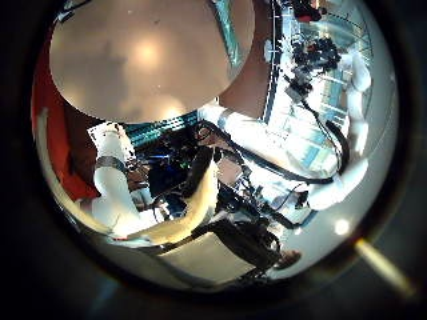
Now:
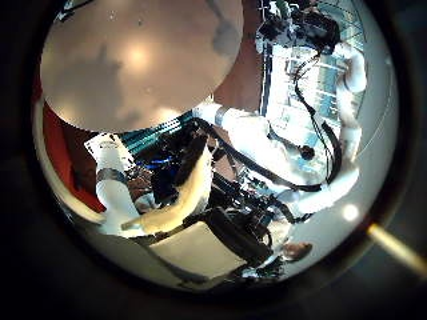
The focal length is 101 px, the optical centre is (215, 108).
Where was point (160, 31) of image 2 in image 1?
[176, 31]
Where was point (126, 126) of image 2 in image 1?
[131, 118]
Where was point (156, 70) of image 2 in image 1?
[169, 68]
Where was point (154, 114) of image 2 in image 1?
[159, 109]
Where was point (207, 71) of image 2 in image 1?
[216, 74]
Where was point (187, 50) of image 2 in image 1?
[199, 52]
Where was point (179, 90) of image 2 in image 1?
[188, 89]
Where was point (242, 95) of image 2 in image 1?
[246, 101]
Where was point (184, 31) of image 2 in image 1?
[198, 34]
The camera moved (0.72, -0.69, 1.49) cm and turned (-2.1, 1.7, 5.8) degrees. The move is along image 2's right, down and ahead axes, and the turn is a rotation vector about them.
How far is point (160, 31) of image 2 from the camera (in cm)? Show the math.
Same point in image 1: (176, 31)
Lens distortion: too large to triangulate
Estimated depth ≈ 21.5 cm
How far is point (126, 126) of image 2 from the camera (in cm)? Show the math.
Same point in image 1: (131, 118)
Lens distortion: too large to triangulate
Estimated depth ≈ 21.6 cm
